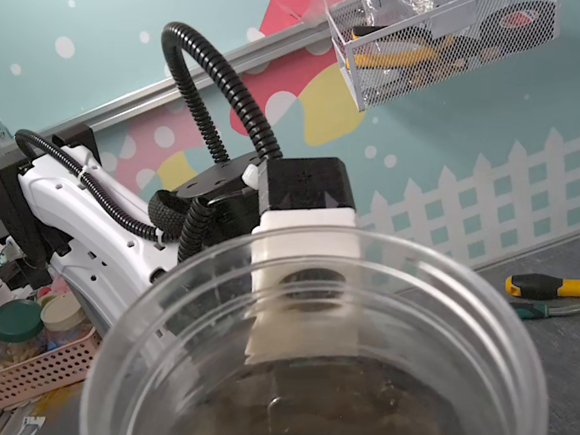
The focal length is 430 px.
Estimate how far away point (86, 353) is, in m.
0.798
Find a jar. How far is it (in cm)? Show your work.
Position in the image: (18, 317)
Opposite edges: (12, 301), (23, 360)
Size in the image = √((23 − 12)² + (360 − 301)²) = 60 px
True size ≈ 10.8 cm
Distance = focal length × true size / size in the image = 430 × 10.8 / 60 = 77.4 cm
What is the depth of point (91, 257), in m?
0.430
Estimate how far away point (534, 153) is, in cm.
72.6
